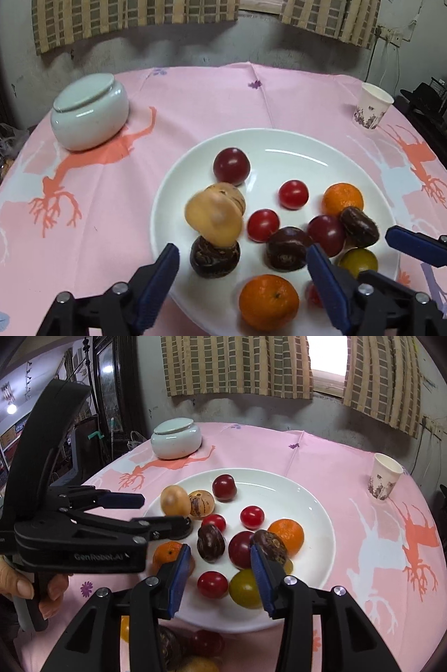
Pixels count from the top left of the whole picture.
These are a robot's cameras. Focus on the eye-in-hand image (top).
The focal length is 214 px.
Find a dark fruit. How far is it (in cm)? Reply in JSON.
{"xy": [214, 260], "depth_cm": 16.2}
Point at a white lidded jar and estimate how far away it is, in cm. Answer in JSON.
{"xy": [90, 111], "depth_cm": 22.3}
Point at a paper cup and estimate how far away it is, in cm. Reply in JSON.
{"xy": [372, 109], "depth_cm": 32.4}
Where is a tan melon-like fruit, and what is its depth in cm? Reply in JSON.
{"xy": [214, 219], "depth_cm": 16.0}
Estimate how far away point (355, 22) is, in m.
0.575
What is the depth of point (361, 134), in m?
0.349
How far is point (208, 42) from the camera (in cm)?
74.7
